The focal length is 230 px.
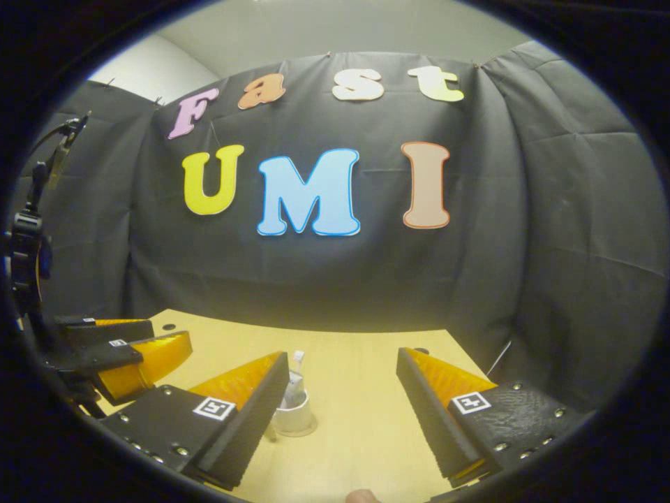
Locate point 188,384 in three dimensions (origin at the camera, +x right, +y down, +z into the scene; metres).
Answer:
(-0.333, 0.335, 0.338)

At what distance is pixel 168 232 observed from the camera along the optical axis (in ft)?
2.53

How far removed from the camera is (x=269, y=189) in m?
0.71

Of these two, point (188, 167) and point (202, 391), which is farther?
point (188, 167)

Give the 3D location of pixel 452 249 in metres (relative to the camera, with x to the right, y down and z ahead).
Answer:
(0.360, -0.011, 0.623)

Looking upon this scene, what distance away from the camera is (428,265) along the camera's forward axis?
64.2 centimetres

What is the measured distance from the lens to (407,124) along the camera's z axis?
1.974ft

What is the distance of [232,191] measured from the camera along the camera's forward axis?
743mm

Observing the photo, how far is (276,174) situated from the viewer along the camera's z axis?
69.9cm

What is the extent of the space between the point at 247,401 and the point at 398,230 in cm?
62.8

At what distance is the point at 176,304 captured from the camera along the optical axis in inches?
31.29

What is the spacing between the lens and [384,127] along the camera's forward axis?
61.6 centimetres

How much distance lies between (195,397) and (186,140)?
1138 mm

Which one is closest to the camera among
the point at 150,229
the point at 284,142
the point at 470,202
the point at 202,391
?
the point at 202,391

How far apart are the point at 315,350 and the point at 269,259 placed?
0.37 meters

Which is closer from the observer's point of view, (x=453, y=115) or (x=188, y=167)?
(x=453, y=115)

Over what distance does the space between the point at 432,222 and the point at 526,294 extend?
409mm

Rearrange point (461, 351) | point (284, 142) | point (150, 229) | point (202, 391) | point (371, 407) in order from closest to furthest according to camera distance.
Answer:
point (202, 391)
point (371, 407)
point (461, 351)
point (284, 142)
point (150, 229)

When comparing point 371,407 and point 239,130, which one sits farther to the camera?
point 239,130

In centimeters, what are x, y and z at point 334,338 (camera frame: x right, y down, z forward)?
(-0.2, 30.1, 64.0)

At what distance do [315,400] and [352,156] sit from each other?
732 mm

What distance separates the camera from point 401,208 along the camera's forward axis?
0.63 m

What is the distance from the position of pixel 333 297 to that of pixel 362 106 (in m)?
0.74
